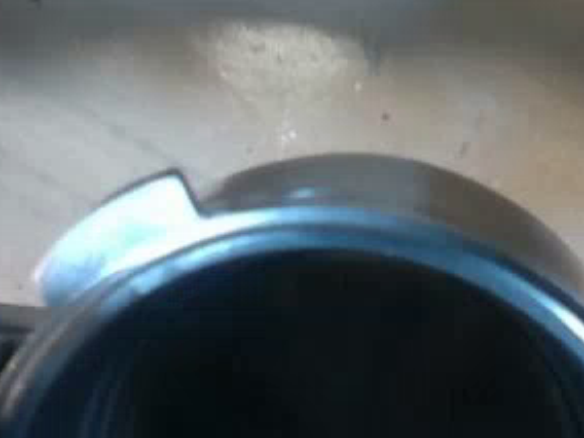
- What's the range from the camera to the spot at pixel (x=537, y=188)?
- 21.9 cm.
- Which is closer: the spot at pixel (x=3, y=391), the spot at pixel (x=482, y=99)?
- The spot at pixel (x=3, y=391).
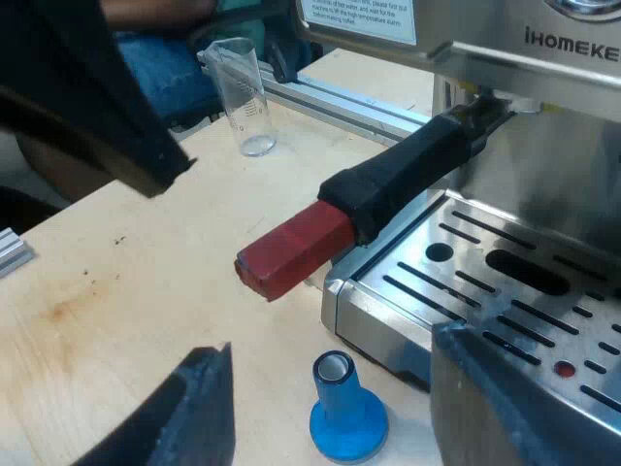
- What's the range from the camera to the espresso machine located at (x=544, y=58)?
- 21.3 cm.
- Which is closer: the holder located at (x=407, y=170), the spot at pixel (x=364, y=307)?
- The holder located at (x=407, y=170).
